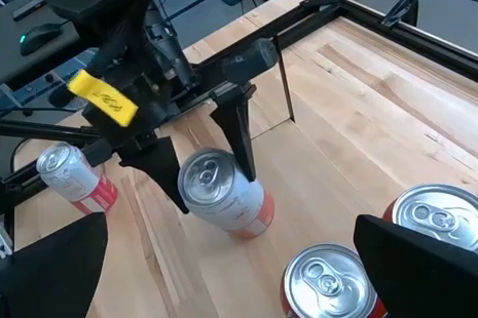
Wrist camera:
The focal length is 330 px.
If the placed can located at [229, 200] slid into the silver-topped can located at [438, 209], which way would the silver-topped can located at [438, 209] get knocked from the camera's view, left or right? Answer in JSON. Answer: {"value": "right"}
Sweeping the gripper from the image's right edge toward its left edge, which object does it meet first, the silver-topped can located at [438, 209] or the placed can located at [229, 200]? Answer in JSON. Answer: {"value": "the silver-topped can"}
